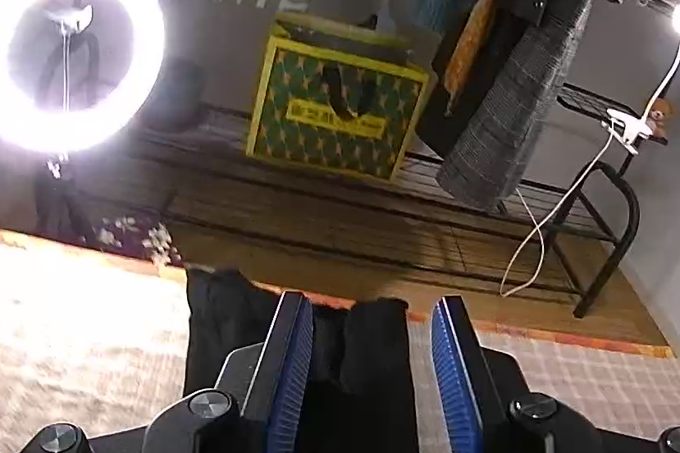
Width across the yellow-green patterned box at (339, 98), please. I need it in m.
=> The yellow-green patterned box at (339, 98): about 0.33 m.
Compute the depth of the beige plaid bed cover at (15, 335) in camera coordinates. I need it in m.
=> 0.45 m from the camera.
